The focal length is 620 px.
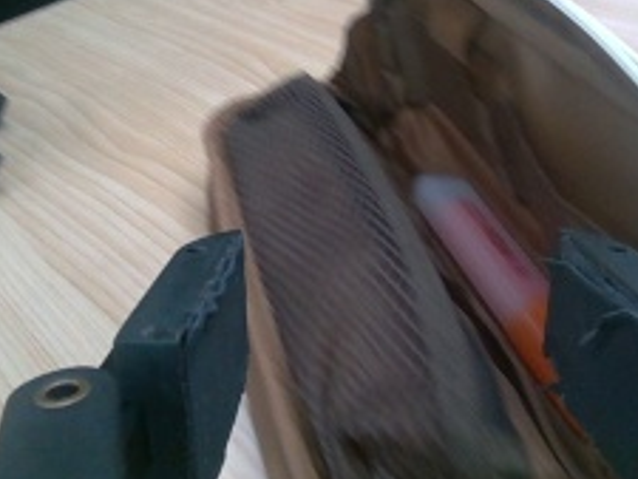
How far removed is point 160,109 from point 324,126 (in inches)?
6.72

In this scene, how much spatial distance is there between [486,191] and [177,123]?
0.635ft

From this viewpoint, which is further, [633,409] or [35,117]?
[35,117]

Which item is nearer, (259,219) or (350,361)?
(350,361)

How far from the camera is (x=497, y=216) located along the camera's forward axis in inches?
9.02

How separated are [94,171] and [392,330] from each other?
22.8 centimetres

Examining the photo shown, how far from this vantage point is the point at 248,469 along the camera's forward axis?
0.627ft

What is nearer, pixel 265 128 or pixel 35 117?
pixel 265 128

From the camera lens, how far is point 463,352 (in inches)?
5.93

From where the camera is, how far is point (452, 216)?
0.233 metres

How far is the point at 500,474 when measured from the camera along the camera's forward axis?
0.132 metres

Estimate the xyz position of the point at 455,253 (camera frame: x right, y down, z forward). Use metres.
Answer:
(0.049, 0.005, 0.222)

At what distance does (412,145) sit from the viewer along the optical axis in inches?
10.69

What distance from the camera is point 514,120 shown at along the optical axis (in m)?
0.220

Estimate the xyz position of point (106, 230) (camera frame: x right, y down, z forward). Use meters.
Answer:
(-0.099, -0.004, 0.292)

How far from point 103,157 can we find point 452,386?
259mm

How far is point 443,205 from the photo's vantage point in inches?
9.39
